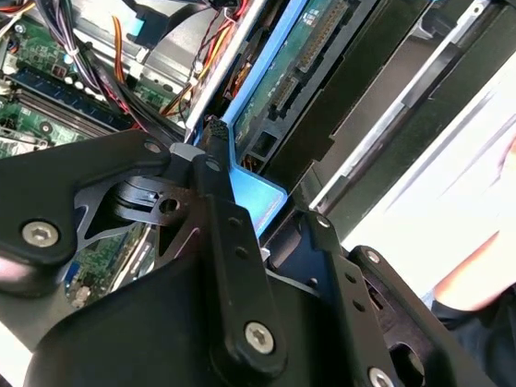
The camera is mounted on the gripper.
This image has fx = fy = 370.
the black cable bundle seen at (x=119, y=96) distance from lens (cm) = 25.9
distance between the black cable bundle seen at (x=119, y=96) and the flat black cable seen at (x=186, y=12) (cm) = 7.7
